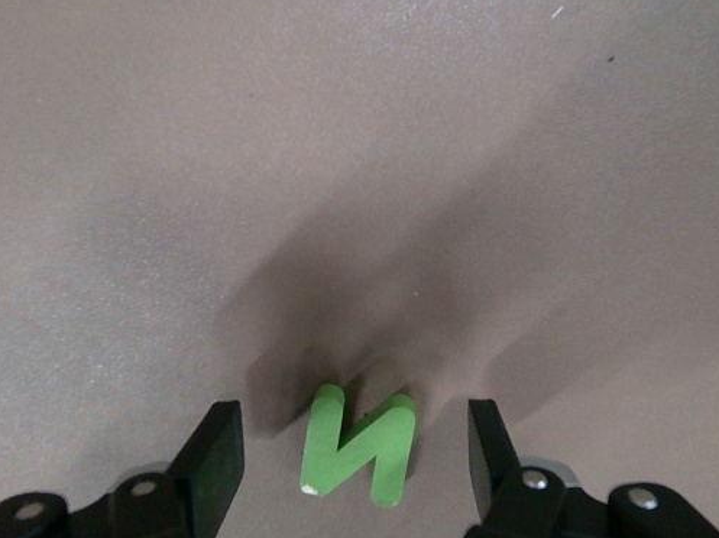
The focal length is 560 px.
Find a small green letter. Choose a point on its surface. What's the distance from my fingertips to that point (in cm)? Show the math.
Where the fingertips would meet: at (354, 423), depth ≈ 16.4 cm
Small green letter: at (382, 437), depth ≈ 15.6 cm
Forward = object depth - fingertip depth = 15.6 - 16.4 = -0.8 cm
Right of the fingertips ≈ 0.8 cm
Down from the fingertips ≈ 0.1 cm
Straight-line distance = √(forward² + right² + down²) = √((-0.8)² + 0.8² + 0.1²) = 1.1 cm
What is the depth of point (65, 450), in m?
0.163
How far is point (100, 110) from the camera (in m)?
0.145
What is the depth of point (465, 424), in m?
0.164
